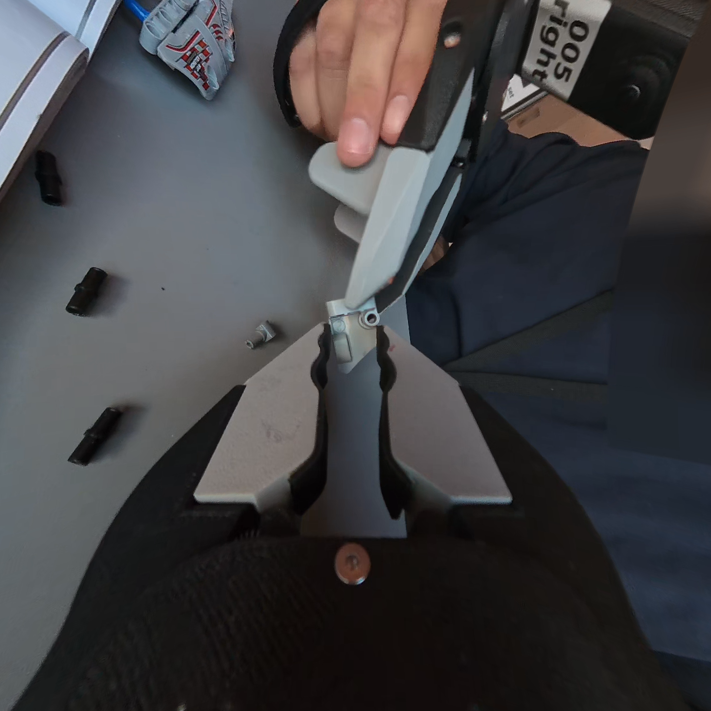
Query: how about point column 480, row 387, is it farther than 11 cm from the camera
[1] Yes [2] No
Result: [1]
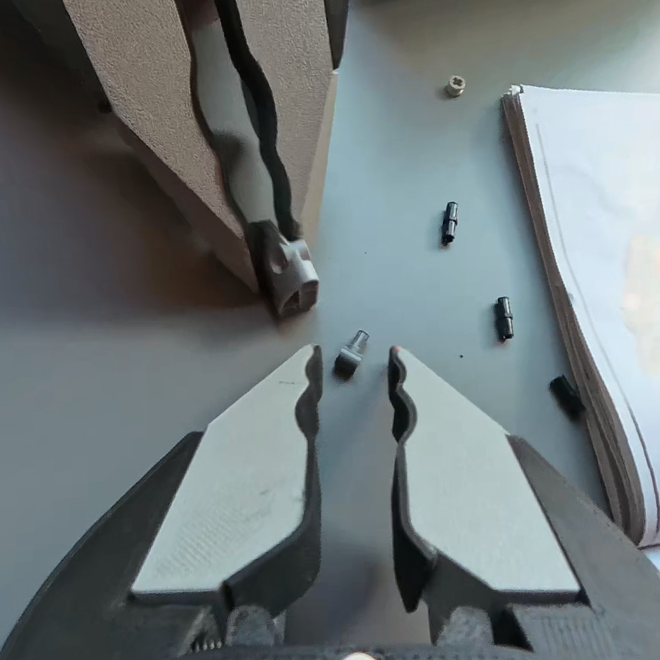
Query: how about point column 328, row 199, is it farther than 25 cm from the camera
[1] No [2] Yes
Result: [1]
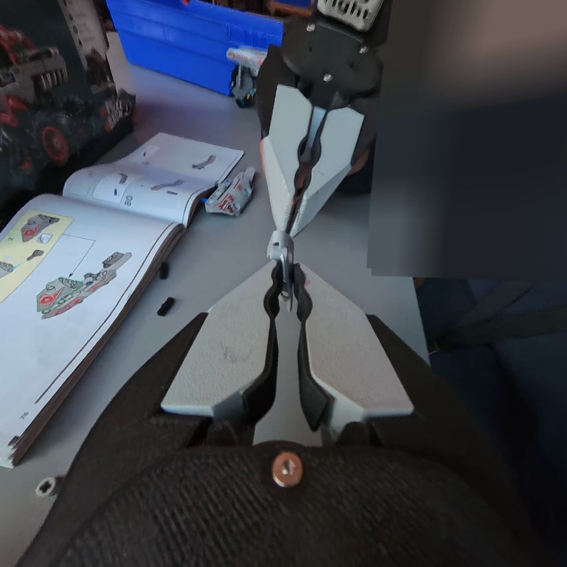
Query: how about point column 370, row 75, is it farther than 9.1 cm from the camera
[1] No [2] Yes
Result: [2]
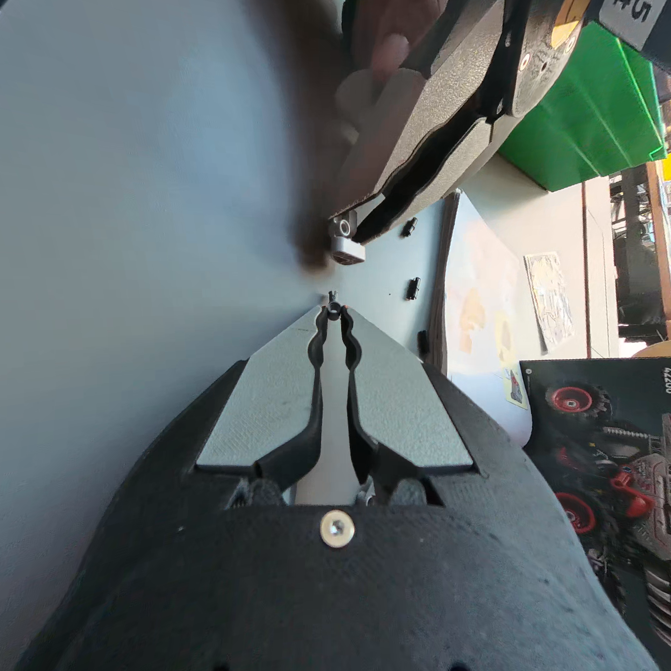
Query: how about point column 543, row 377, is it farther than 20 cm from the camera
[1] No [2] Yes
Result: [2]
